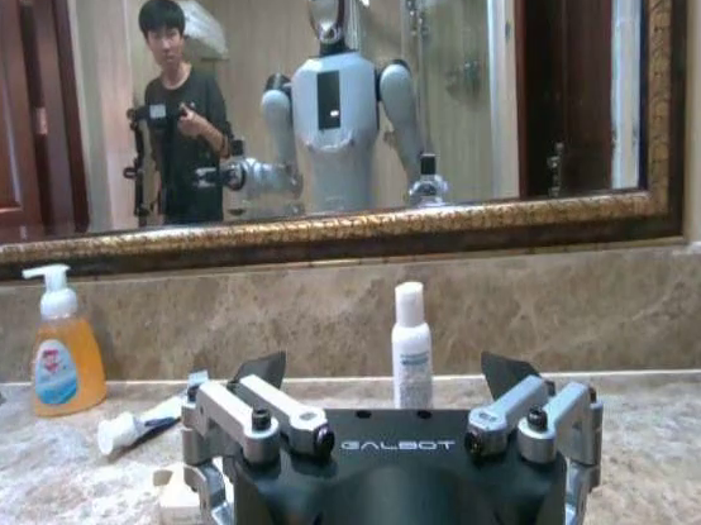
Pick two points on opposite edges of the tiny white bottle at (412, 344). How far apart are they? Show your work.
Real size ≈ 3.8 cm
Opposite edges: (391, 344), (432, 344)
Apparent size = 432 − 391 = 41 px
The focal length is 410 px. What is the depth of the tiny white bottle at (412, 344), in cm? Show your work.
Distance = focal length × real size / apparent size = 410 × 3.8 / 41 = 38.0 cm
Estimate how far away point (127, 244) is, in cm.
61.0
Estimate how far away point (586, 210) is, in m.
0.51
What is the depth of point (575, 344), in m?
0.54
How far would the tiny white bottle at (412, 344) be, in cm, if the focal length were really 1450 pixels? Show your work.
Distance = focal length × real size / apparent size = 1450 × 3.8 / 41 = 134.4 cm
